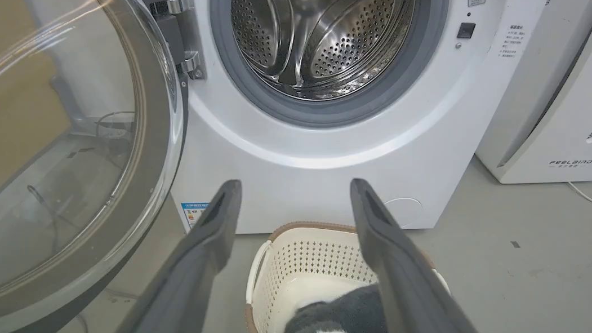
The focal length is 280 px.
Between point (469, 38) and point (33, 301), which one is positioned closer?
point (33, 301)

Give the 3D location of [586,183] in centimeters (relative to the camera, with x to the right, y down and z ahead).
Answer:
(96.9, 5.8, 85.7)

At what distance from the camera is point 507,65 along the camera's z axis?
423 millimetres

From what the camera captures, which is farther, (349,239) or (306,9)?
(306,9)

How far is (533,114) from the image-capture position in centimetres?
71.9

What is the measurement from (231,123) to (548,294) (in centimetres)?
78.1

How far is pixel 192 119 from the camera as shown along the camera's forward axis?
470 mm

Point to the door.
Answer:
(56,161)

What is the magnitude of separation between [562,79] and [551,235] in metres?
0.409

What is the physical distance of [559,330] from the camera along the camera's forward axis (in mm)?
515

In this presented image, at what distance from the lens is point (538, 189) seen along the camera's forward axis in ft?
2.757

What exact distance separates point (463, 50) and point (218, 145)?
0.441 meters

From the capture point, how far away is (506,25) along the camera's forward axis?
386 millimetres

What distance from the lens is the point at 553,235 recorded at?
0.702 metres

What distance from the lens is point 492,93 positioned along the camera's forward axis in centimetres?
45.4

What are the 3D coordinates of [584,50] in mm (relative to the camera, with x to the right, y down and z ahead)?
(649, -262, 572)

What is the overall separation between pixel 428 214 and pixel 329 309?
1.145 ft

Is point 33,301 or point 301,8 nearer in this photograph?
point 33,301
